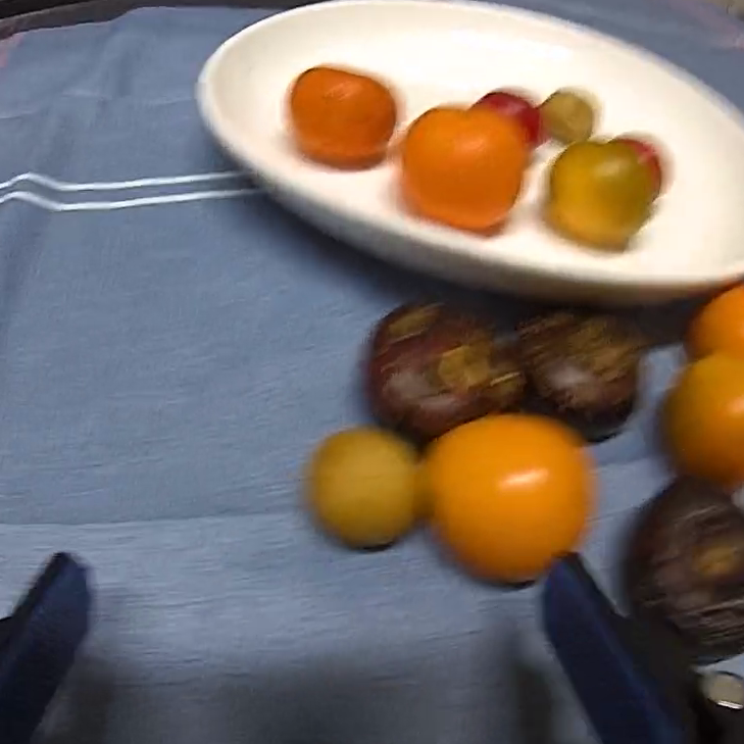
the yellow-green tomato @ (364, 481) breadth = 25 millimetres
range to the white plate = 218 millimetres
